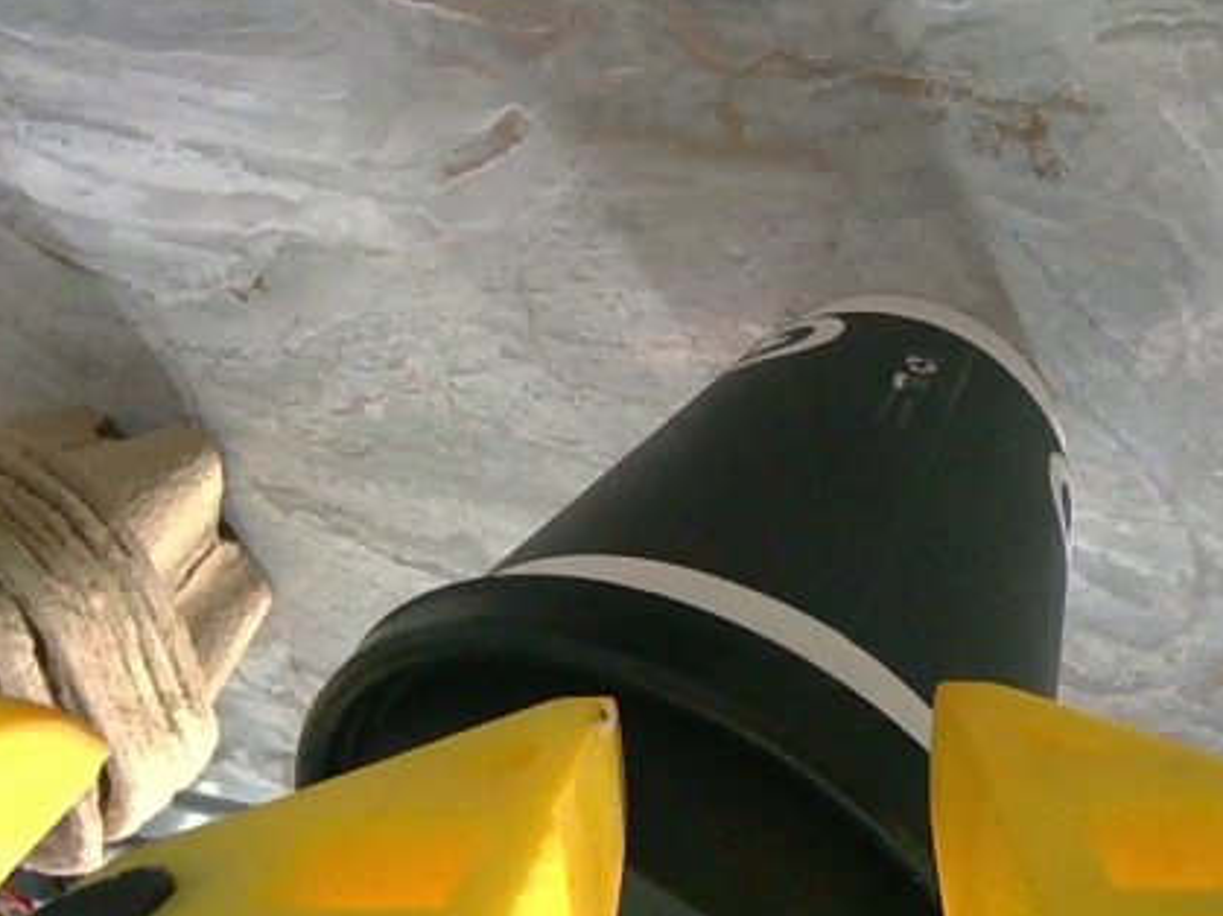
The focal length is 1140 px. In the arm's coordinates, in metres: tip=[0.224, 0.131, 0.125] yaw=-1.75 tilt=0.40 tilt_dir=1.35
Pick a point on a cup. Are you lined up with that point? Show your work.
Cup: at (821, 517)
Going straight down, the gripper lands at: (1035, 261)
Offset right in the picture ≈ -0.010 m
Offset up in the picture ≈ -0.006 m
Picture right, in the arm's axes = (cos(yaw), sin(yaw)) = (cos(-1.75), sin(-1.75)) = (-0.178, -0.984)
Picture up, in the arm's axes = (-sin(yaw), cos(yaw)) = (0.984, -0.178)
Move = offset right · picture right + offset up · picture up = -0.010 · (-0.178, -0.984) + (-0.006) · (0.984, -0.178) = (-0.004, 0.011) m
Target = tip + move = (0.224, 0.131) + (-0.004, 0.011) = (0.220, 0.142) m
Length of the move = √((-0.004)² + 0.011²) = 0.012 m
Lined up (within 0.02 m)? 0.012 < 0.02, so yes
